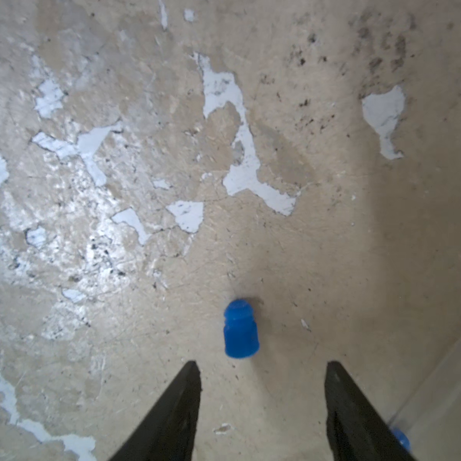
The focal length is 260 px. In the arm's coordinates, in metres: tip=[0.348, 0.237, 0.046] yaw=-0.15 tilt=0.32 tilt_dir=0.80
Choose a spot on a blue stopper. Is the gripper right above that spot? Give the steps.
Blue stopper: pixel (241, 330)
Going straight down, the gripper lands at: (254, 341)
Gap right in the picture: about -0.006 m
Gap up in the picture: about 0.005 m
Picture right, in the arm's axes = (cos(yaw), sin(yaw)) = (cos(-0.15), sin(-0.15)) = (0.989, -0.149)
Picture up, in the arm's axes = (-sin(yaw), cos(yaw)) = (0.149, 0.989)
Move = gap right * picture right + gap up * picture up = -0.006 * (0.989, -0.149) + 0.005 * (0.149, 0.989) = (-0.005, 0.006) m
Target = tip + move = (0.348, 0.237) + (-0.005, 0.006) = (0.343, 0.243) m
Length of the move = sqrt((-0.005)^2 + 0.006^2) = 0.008 m
Lined up (within 0.02 m)? 0.008 < 0.02, so yes
